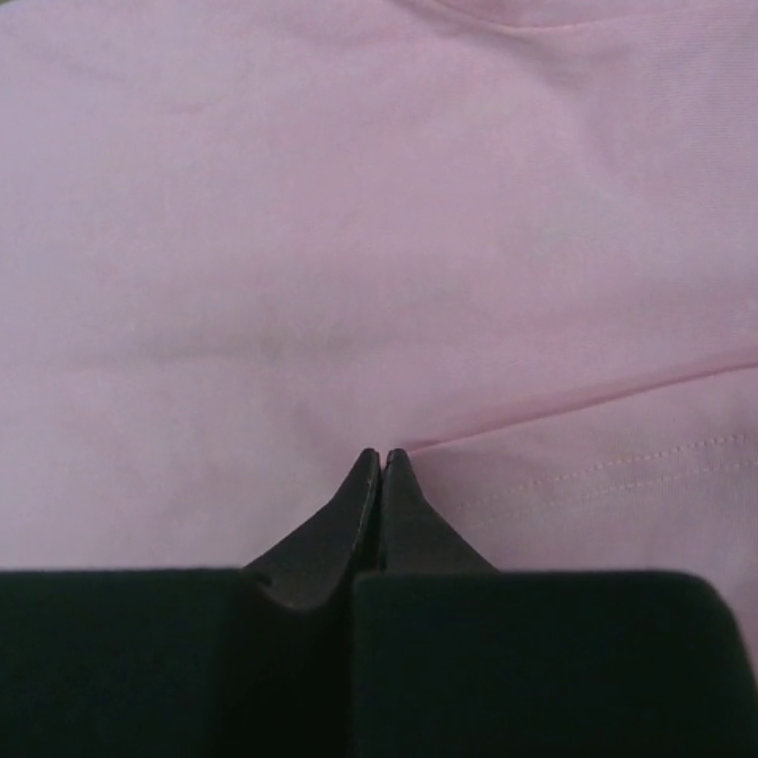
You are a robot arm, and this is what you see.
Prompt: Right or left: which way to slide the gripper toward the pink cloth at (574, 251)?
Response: Right.

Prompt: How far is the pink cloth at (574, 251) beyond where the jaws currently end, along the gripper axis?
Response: Approximately 4.6 cm.

